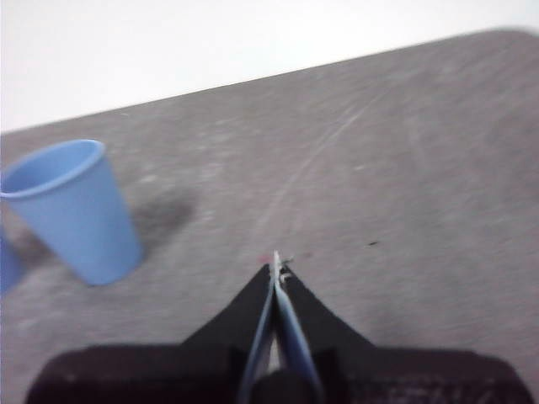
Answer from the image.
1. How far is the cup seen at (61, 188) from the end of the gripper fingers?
0.207m
